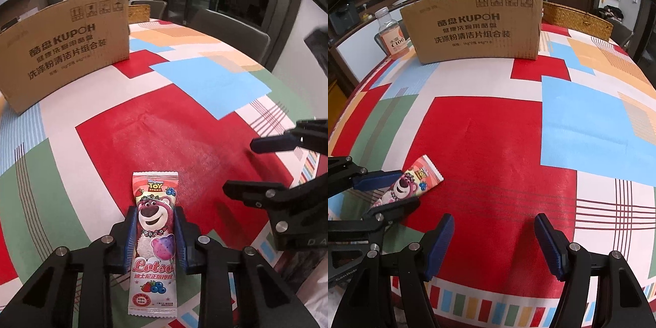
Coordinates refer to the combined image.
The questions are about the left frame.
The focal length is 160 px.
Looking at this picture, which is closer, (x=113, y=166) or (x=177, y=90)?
(x=113, y=166)

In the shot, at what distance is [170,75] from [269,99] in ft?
0.655

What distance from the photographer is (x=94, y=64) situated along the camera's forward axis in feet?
0.675

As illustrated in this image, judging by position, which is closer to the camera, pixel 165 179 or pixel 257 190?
pixel 257 190

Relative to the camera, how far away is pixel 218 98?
20.5 cm

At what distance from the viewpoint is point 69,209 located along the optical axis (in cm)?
11.8

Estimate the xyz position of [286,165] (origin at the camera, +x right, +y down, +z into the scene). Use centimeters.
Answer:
(16.6, -0.1, 16.2)

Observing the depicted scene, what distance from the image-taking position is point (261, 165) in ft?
0.520

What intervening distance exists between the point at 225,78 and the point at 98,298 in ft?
1.063

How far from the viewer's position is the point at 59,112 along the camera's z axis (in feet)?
0.558

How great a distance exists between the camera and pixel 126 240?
0.259ft

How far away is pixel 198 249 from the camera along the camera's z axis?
7.3cm

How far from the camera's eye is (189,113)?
0.182 meters

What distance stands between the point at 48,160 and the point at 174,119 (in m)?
0.151

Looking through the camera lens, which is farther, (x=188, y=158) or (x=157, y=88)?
(x=157, y=88)

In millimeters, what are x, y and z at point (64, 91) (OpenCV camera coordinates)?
(-158, -121, 192)

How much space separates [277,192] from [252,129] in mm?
132
